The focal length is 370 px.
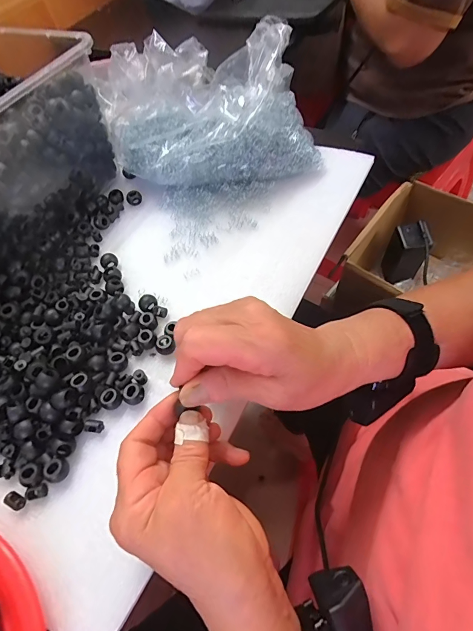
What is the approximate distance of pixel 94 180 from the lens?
43.4 centimetres

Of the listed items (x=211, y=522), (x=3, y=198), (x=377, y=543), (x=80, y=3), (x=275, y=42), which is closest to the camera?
(x=211, y=522)

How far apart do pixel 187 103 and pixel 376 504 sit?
392 millimetres

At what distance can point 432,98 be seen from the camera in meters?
0.660

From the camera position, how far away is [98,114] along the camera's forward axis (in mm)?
405

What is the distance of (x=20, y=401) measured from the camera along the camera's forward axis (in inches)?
11.56

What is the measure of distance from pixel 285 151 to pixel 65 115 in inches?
9.07

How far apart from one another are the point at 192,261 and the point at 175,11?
655mm

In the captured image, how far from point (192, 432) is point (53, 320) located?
0.641 ft

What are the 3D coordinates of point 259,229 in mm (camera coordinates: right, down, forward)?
(25, -93, 398)

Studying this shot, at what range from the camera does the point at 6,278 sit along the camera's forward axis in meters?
0.364

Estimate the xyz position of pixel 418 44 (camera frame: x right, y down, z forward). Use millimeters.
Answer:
(283, -421, 570)

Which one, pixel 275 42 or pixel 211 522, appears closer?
pixel 211 522

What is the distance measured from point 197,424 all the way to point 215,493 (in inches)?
1.78

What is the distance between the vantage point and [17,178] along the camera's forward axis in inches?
13.82

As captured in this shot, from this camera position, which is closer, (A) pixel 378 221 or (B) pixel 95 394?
(B) pixel 95 394

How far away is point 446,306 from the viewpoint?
1.022 ft

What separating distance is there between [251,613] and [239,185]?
1.246ft

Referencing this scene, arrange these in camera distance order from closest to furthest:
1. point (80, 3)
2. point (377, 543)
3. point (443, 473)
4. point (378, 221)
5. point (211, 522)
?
point (211, 522) → point (443, 473) → point (377, 543) → point (378, 221) → point (80, 3)

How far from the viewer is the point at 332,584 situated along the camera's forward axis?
238mm

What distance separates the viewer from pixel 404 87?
0.646m

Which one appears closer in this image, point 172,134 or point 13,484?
point 13,484

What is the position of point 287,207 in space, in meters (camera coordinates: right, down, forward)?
(0.058, -0.123, 0.417)
